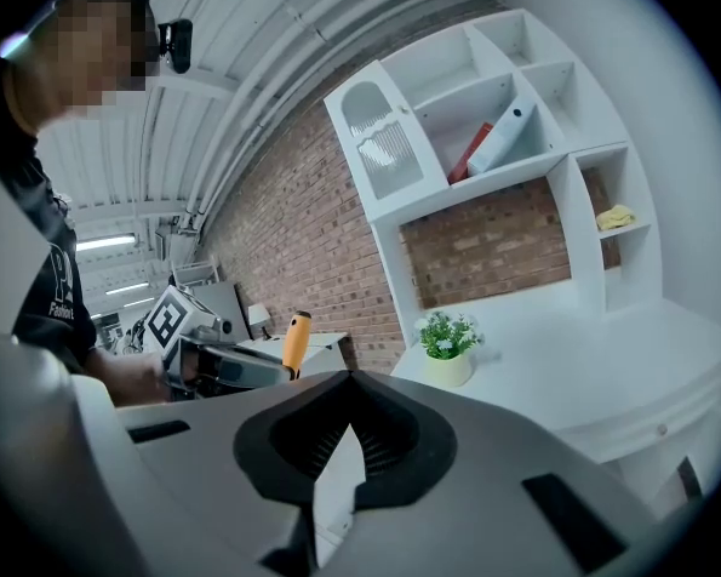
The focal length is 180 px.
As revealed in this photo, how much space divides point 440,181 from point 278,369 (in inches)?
23.83

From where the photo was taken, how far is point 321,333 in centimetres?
134.8

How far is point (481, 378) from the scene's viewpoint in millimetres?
389

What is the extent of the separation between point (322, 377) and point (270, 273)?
66.69 inches

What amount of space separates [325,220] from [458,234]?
0.792 m

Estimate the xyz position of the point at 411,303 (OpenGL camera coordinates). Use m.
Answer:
(0.223, -0.067, -0.788)

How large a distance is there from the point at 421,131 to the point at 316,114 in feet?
3.311

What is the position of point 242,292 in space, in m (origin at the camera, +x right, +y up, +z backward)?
(-1.432, -0.062, -1.999)

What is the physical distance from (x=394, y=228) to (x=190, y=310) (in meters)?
0.807

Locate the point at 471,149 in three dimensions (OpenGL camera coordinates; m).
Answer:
(0.360, 0.437, -0.445)

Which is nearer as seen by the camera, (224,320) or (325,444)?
(325,444)

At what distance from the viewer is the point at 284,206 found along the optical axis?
1.299 metres

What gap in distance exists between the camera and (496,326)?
557 mm

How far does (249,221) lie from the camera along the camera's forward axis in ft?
5.288

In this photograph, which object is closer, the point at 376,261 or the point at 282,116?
the point at 376,261

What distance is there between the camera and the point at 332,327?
51.41 inches

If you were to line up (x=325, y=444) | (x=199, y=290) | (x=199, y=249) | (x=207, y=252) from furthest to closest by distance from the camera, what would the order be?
(x=199, y=249)
(x=207, y=252)
(x=199, y=290)
(x=325, y=444)

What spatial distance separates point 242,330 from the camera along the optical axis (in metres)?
1.980

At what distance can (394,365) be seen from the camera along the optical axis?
43.40 inches

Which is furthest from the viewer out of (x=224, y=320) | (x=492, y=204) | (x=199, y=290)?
(x=199, y=290)

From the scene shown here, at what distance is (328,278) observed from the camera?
1219 millimetres

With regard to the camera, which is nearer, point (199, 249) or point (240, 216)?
point (240, 216)

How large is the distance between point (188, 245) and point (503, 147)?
4.237 m
